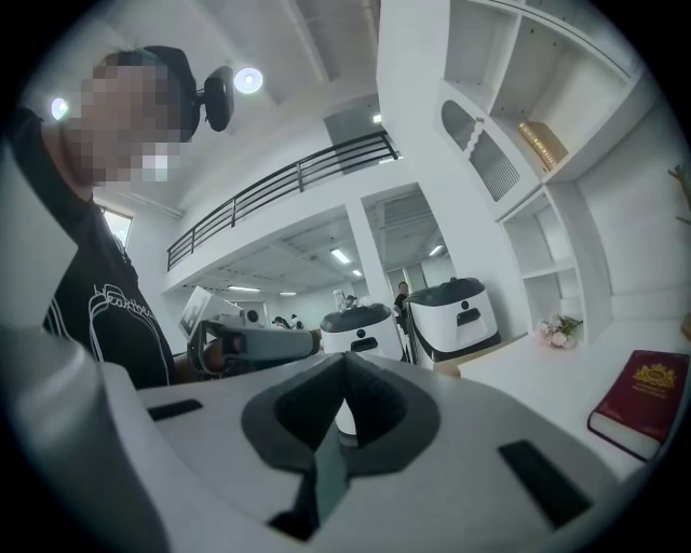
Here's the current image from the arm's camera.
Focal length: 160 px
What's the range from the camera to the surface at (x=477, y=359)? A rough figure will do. Depth: 0.5 m.
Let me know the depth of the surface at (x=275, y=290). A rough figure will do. That's 5.5 m.
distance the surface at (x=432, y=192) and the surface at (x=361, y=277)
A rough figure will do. I get 4.8 m.
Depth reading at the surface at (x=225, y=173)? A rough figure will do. 3.0 m.
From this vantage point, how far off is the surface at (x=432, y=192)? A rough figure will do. Roughly 1.5 m from the viewpoint.
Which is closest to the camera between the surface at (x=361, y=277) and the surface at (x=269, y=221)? The surface at (x=269, y=221) is closest.
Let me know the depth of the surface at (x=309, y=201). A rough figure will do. Roughly 2.1 m from the viewpoint.
